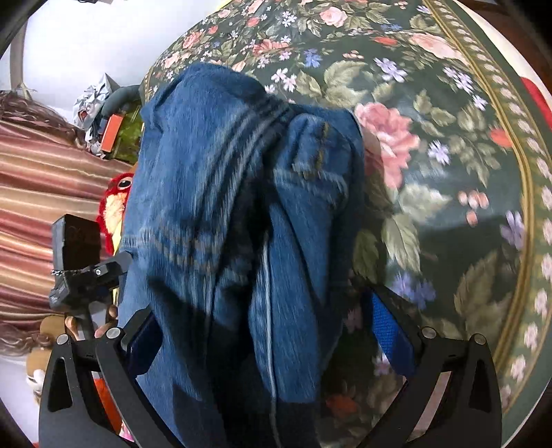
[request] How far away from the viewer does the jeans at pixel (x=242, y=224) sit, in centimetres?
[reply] 7.2 centimetres.
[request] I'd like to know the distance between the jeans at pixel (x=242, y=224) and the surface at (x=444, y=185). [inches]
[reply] 4.0 inches.
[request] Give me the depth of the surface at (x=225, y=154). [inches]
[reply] 2.7 inches.
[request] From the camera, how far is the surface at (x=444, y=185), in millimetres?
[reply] 81 millimetres.
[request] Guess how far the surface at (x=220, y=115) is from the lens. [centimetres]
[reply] 7.2 centimetres.
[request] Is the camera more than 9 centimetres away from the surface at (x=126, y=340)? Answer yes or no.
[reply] No.
